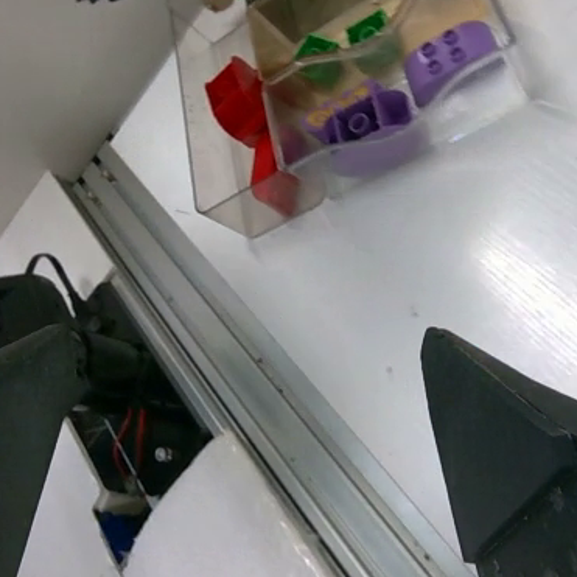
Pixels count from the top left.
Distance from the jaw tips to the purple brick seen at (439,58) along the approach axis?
29cm ahead.
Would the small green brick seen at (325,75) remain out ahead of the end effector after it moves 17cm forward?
yes
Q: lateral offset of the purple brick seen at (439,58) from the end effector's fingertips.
Probably 12cm to the right.
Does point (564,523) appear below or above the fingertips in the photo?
In the photo, point (564,523) is below the fingertips.
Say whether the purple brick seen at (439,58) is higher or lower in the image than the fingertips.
The purple brick seen at (439,58) is higher in the image.
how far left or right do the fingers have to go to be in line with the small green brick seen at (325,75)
Just about 4cm to the right.
